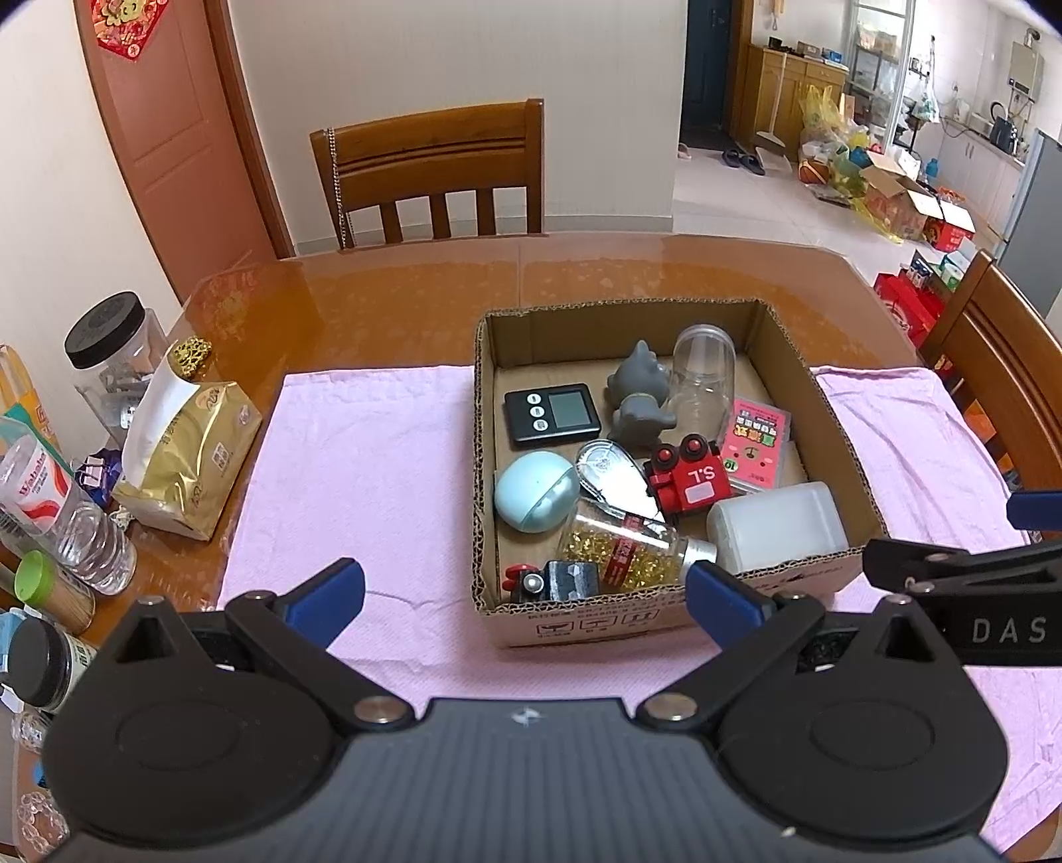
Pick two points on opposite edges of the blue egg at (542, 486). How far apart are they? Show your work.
Actual span ≈ 6.0 cm
Edges: (506, 523), (569, 460)
Span in pixels = √((569 − 506)² + (523 − 460)²) = 89 px
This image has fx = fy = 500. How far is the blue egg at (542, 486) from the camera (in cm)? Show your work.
Distance = focal length × actual span ÷ span in pixels = 500 × 6.0 ÷ 89 = 33.7 cm
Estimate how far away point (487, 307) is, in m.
0.51
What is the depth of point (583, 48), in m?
1.43
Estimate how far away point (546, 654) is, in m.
0.29
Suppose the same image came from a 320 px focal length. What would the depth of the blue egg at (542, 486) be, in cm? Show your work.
Distance = focal length × actual span ÷ span in pixels = 320 × 6.0 ÷ 89 = 21.6 cm
